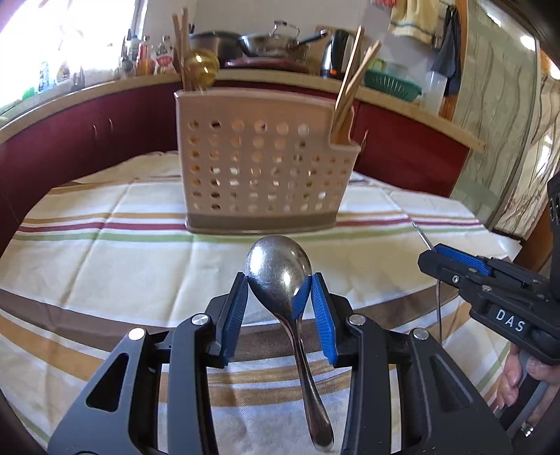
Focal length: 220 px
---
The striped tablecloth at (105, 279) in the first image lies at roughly 15.4 cm from the camera.
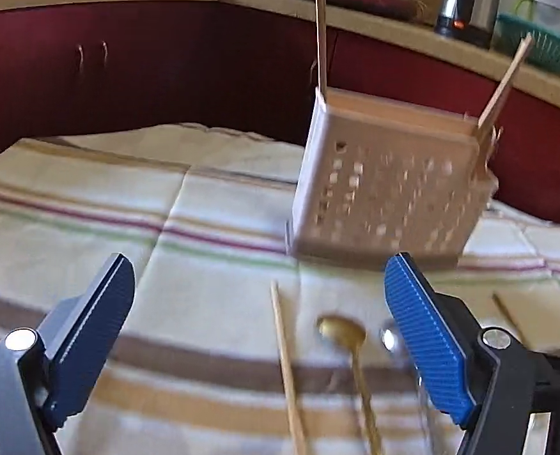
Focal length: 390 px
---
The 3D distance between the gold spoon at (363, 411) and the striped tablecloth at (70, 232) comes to 28.7 cm.
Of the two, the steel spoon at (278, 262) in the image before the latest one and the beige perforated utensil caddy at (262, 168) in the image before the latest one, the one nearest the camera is the steel spoon.
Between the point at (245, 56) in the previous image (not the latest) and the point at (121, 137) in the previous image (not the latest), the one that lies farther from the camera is the point at (245, 56) in the previous image (not the latest).
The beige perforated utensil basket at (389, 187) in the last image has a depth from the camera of 31.9 cm.
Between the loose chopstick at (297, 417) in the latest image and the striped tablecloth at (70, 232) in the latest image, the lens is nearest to the loose chopstick.
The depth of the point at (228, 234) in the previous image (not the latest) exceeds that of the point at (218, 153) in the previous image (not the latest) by 5.3 cm.
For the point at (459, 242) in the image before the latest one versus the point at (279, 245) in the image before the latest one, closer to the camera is the point at (279, 245) in the image before the latest one.
